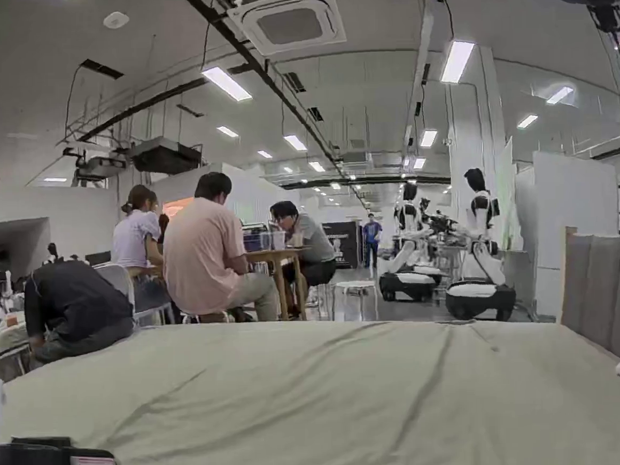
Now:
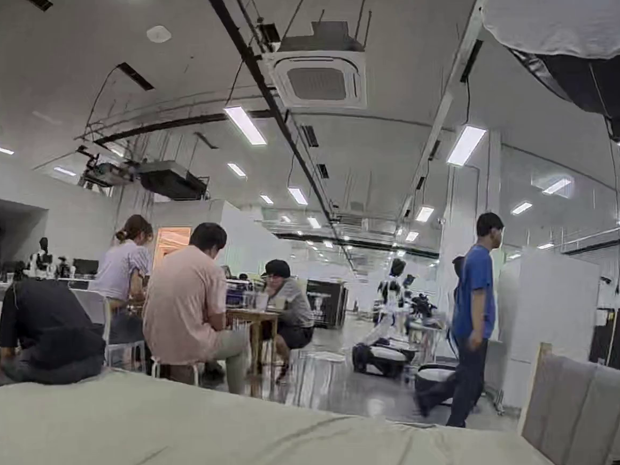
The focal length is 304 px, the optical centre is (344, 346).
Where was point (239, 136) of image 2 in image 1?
[222, 97]
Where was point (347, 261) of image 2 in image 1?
[358, 200]
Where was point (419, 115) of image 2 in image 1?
[402, 40]
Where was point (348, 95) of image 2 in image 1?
[325, 31]
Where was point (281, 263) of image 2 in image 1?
[289, 203]
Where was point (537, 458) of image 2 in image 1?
[581, 341]
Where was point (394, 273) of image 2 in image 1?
[407, 197]
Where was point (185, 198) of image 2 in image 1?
[182, 170]
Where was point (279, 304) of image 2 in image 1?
[297, 242]
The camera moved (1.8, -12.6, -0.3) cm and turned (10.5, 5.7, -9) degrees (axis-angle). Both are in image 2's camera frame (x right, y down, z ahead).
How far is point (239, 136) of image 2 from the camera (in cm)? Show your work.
Match in image 1: (222, 97)
Lens distortion: too large to triangulate
Estimated depth ≈ 556.3 cm
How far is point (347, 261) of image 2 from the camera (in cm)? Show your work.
Match in image 1: (358, 200)
Lens distortion: too large to triangulate
Estimated depth ≈ 811.0 cm
